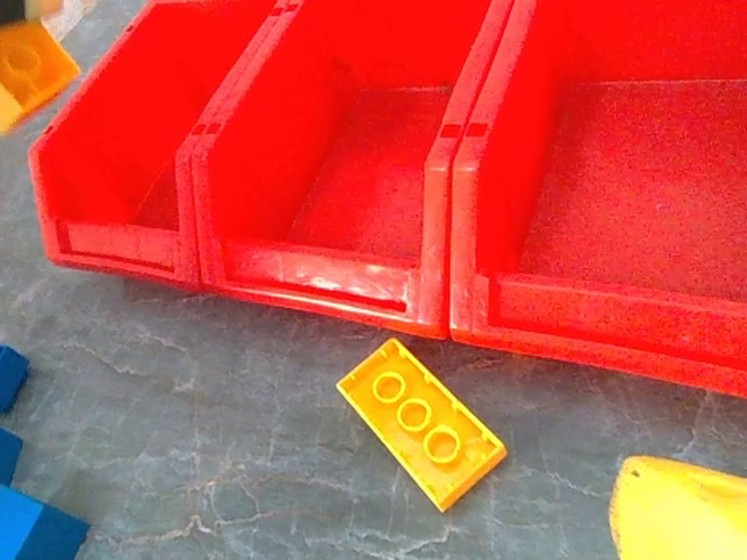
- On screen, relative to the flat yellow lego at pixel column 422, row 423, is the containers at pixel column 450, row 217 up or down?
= up
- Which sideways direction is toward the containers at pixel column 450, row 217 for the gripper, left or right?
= right
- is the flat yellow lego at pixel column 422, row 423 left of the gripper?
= No.
